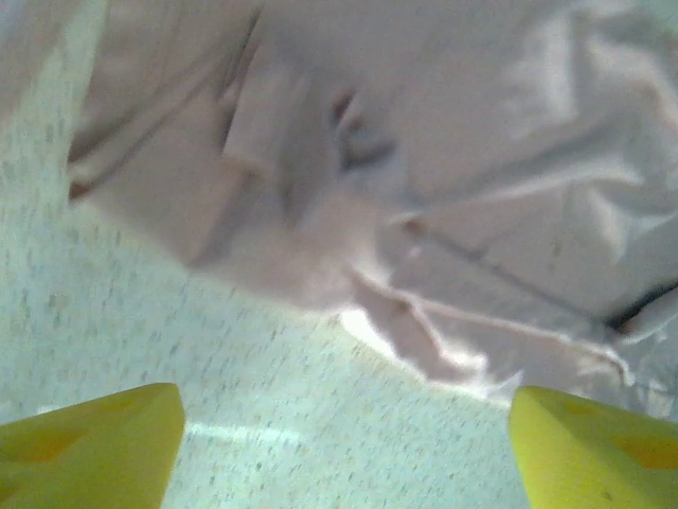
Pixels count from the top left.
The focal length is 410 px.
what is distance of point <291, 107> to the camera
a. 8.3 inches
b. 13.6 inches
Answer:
a.
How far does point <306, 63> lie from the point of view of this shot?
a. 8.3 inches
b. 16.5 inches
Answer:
a.
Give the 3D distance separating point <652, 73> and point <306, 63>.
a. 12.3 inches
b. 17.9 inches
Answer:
a.
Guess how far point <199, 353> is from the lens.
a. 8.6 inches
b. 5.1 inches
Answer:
a.
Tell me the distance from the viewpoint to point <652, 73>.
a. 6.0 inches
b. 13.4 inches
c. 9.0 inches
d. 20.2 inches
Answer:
b.
